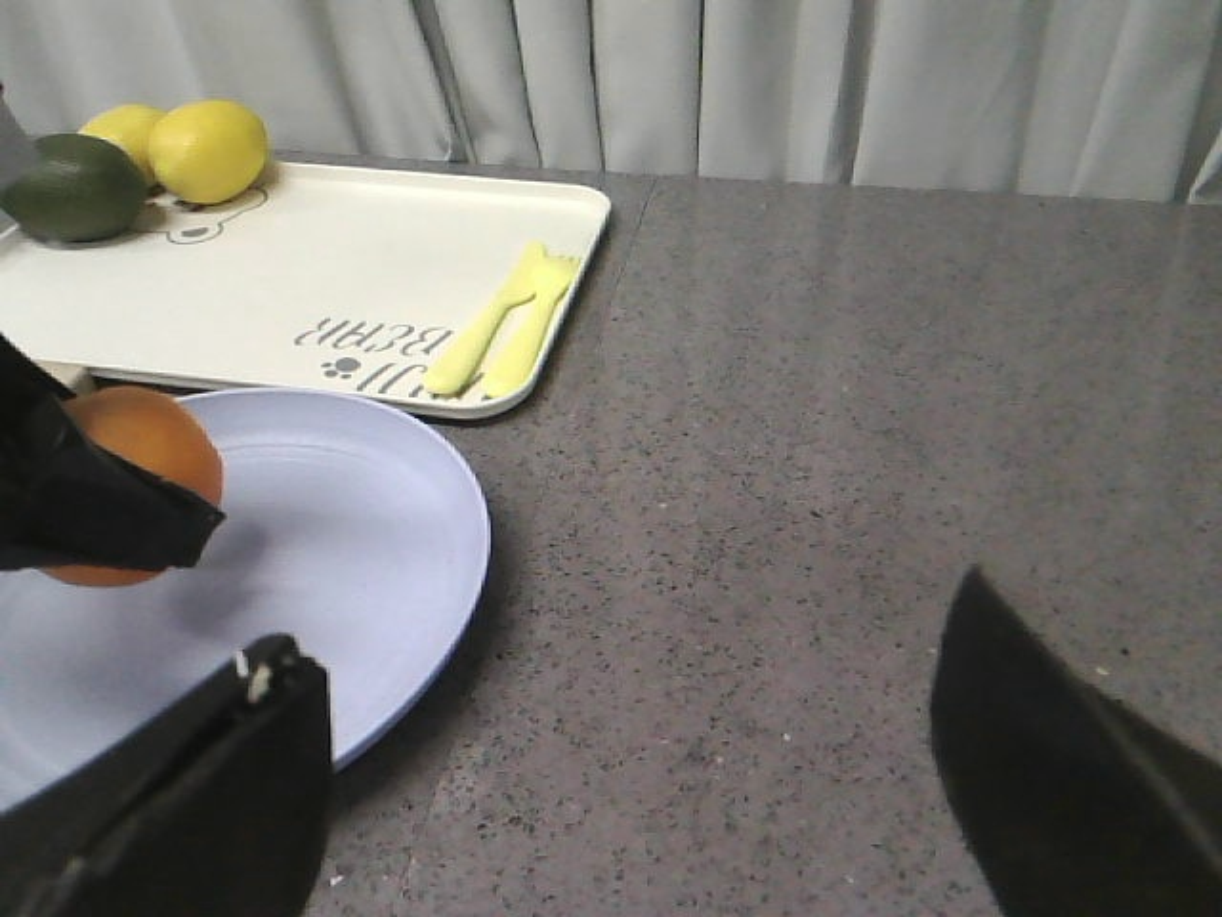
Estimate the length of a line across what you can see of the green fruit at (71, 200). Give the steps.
Actual size ~ 7.5 cm
Edge pixels: (44, 240), (110, 144)
Apparent size = sqrt((110 - 44)**2 + (240 - 144)**2) = 116 px
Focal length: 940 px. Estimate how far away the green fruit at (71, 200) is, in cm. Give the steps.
Distance = focal length * actual size / apparent size = 940 * 7.5 / 116 = 60.8 cm
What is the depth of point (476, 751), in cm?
32.5
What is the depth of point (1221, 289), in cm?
56.3
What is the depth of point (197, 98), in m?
0.750
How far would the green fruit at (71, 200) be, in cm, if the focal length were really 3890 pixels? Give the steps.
Distance = focal length * actual size / apparent size = 3890 * 7.5 / 116 = 251.5 cm
